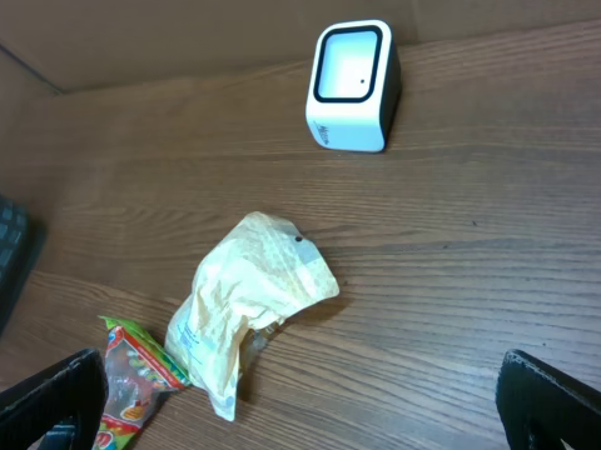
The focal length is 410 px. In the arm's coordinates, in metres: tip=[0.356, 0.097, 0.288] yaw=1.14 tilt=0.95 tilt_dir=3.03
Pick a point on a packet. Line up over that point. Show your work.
Packet: at (262, 276)
Where the gripper would land: (440, 406)
Error right in the picture ≈ -0.145 m
Error up in the picture ≈ 0.115 m
Picture right, in the arm's axes = (cos(yaw), sin(yaw)) = (cos(1.14), sin(1.14)) = (0.418, 0.909)
Picture up, in the arm's axes = (-sin(yaw), cos(yaw)) = (-0.909, 0.418)
Move = error right × picture right + error up × picture up = -0.145 × (0.418, 0.909) + 0.115 × (-0.909, 0.418) = (-0.165, -0.084) m
Goal = tip + move = (0.356, 0.097) + (-0.165, -0.084) = (0.191, 0.013) m
Length of the move = √((-0.165)² + (-0.084)²) = 0.185 m
Lined up before the move (within 0.02 m)? 0.185 ≥ 0.02, so no
